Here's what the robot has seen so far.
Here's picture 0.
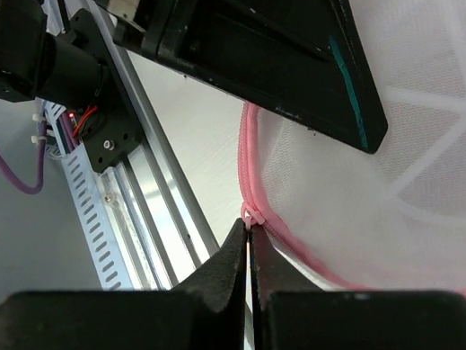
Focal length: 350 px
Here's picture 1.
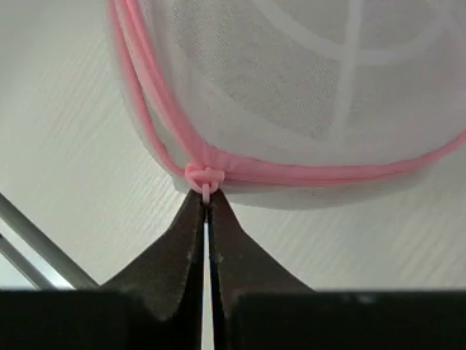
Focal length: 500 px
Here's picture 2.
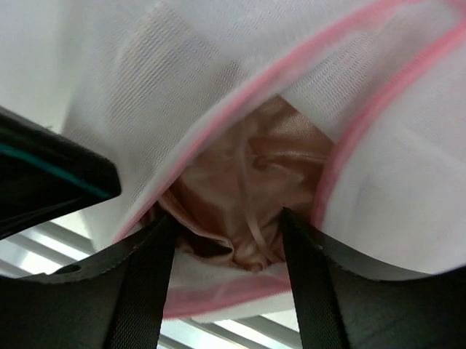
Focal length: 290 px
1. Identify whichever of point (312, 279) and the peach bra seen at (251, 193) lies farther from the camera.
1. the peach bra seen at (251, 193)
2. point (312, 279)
1.
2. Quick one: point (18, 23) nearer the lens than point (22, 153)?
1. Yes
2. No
2.
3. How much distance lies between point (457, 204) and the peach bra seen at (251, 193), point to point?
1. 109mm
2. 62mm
1.
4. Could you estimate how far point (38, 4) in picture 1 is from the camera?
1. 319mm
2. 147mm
1.
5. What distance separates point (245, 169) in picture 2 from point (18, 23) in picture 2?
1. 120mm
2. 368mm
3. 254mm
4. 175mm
4.
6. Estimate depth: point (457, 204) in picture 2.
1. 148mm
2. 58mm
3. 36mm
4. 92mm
1.
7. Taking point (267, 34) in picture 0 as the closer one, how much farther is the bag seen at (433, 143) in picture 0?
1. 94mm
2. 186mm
1.
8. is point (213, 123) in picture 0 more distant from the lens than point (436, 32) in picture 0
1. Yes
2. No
1.
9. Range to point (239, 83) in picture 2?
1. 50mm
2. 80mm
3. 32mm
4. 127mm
4.
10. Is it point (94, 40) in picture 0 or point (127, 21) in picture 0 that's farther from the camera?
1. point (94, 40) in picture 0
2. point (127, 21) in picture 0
1.
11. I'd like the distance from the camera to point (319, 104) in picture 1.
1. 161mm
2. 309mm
1.
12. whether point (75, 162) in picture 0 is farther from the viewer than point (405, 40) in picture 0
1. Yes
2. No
1.
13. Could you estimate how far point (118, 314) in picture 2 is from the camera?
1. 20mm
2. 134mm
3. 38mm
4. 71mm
4.
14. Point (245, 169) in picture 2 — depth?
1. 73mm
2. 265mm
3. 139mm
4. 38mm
3.
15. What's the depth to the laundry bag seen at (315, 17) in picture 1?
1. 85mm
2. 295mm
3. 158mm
3.
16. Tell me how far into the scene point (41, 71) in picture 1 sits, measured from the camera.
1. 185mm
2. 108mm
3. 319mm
3.
